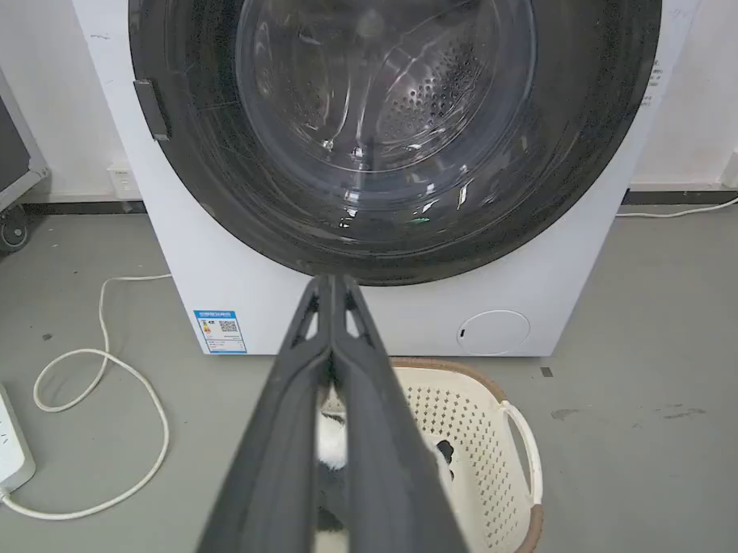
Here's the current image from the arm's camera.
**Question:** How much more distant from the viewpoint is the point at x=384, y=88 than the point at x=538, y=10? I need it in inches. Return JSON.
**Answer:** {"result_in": 3.3}

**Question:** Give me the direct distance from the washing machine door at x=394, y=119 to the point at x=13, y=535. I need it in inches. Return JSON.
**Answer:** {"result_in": 29.7}

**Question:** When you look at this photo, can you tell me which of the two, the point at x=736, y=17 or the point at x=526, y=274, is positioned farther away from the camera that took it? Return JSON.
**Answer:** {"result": "point at x=736, y=17"}

